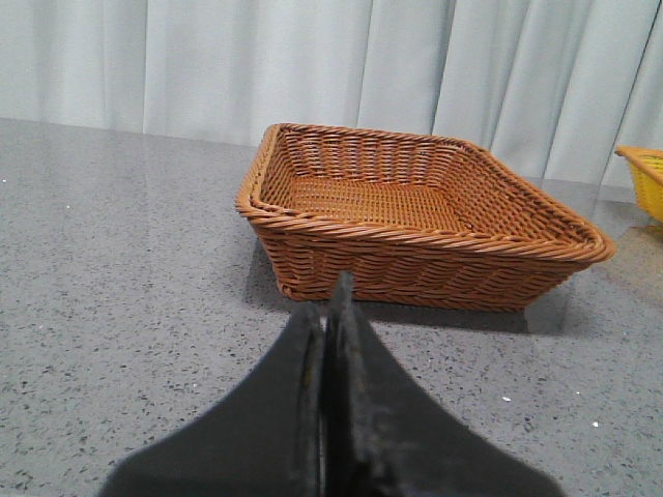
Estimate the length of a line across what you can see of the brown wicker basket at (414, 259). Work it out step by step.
Real size ≈ 23.9 cm
Edges: (237, 207), (604, 234)
Apparent size = √((604 - 237)² + (234 - 207)²) = 368 px
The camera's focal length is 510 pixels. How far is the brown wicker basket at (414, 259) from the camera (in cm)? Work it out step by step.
Depth = focal length · real size / apparent size = 510 · 23.9 / 368 = 33.1 cm
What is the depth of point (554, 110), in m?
0.783
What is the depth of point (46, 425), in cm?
21.6
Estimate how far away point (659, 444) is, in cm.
24.8
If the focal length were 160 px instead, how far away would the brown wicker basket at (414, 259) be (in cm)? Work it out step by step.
Depth = focal length · real size / apparent size = 160 · 23.9 / 368 = 10.4 cm
